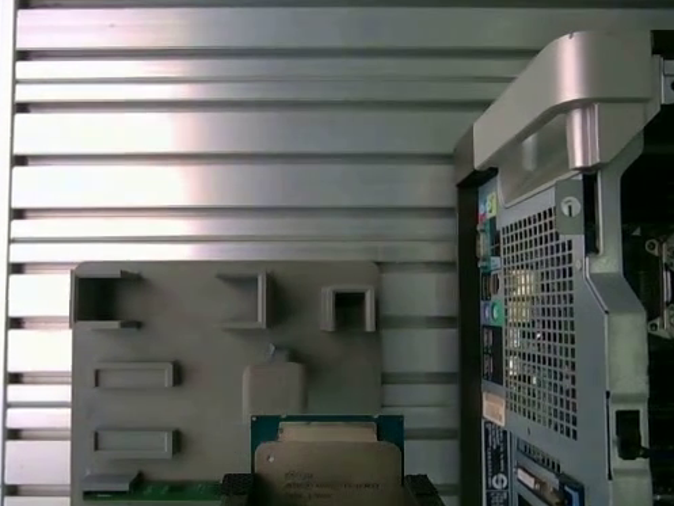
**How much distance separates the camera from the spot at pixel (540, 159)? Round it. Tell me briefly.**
Approximately 29cm.

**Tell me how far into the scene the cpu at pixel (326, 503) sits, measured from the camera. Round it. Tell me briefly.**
The depth is 15cm.

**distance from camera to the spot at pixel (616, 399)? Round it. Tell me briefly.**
About 22cm.

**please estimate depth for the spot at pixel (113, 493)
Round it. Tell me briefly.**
Roughly 33cm from the viewpoint.

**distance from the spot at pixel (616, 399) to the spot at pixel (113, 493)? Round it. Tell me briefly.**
That's roughly 30cm.

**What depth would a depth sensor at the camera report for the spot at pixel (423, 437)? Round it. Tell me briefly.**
38cm.

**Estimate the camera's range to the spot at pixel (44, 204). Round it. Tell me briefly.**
38cm or so.

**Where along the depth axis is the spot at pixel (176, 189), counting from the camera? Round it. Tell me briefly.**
Depth: 39cm.

